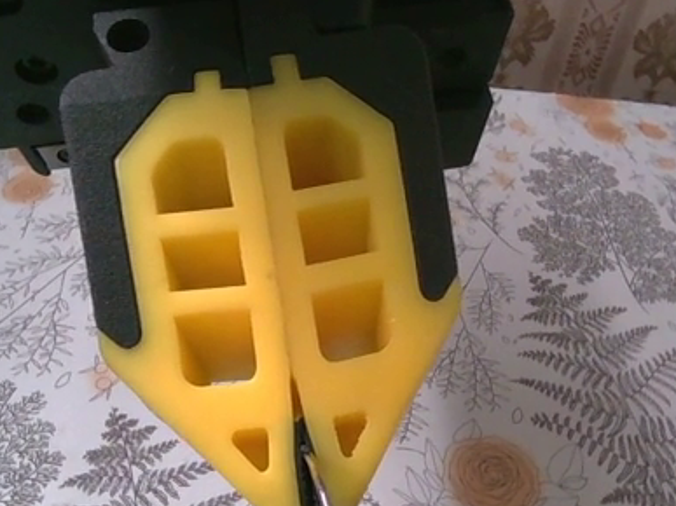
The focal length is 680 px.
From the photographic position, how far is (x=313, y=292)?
0.095 m

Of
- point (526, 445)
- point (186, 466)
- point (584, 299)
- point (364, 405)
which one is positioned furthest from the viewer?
point (584, 299)

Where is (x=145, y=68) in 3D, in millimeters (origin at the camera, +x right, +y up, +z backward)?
(-27, 26, -98)

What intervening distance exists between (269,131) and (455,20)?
0.052 meters

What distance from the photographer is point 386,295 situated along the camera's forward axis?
0.096m

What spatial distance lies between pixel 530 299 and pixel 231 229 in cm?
29.7

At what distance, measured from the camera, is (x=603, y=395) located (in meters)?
0.319

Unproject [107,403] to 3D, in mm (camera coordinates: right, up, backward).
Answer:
(-99, -65, -288)

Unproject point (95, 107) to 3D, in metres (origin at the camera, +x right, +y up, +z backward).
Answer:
(-0.034, 0.020, -0.095)

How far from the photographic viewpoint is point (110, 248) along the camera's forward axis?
0.305 ft

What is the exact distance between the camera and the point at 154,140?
95mm

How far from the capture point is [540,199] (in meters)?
0.439

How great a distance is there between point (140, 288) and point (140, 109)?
25 millimetres

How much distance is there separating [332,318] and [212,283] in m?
0.019

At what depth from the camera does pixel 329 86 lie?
0.323ft

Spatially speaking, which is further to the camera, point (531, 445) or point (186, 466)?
point (531, 445)

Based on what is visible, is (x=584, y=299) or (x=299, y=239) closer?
(x=299, y=239)

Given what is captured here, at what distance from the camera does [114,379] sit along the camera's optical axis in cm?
29.8

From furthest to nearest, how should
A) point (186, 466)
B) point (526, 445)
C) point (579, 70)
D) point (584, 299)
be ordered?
point (579, 70) → point (584, 299) → point (526, 445) → point (186, 466)

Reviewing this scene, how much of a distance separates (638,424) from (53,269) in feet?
0.966

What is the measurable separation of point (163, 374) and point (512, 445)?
9.19 inches

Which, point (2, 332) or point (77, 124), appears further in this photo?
point (2, 332)

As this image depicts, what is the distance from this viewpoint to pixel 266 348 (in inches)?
3.66
